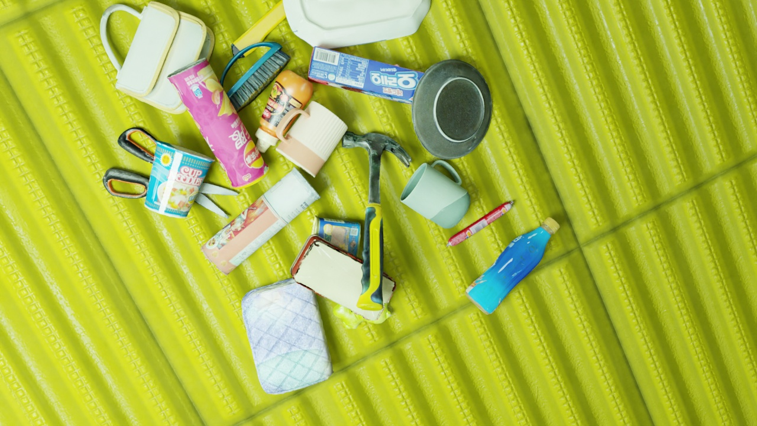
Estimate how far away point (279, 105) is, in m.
0.911
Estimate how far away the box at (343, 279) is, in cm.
92.5
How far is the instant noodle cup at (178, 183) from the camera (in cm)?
90.1
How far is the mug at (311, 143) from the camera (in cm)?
93.2
